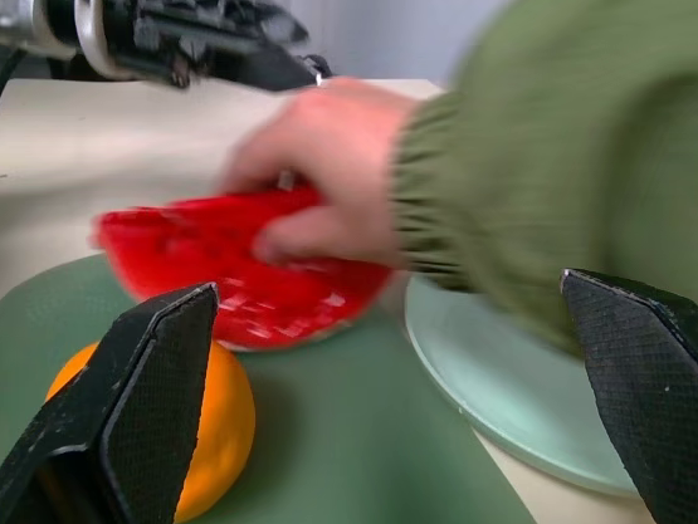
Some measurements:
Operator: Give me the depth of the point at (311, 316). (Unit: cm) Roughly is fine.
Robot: 24 centimetres.
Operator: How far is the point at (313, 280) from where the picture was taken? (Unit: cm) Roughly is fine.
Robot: 24 centimetres.
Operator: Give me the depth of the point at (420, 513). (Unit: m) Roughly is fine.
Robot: 0.20 metres.
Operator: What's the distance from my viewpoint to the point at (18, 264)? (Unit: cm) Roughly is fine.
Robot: 31 centimetres.
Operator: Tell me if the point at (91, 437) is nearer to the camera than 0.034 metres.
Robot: No.
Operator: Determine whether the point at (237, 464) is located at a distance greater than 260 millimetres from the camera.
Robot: No.
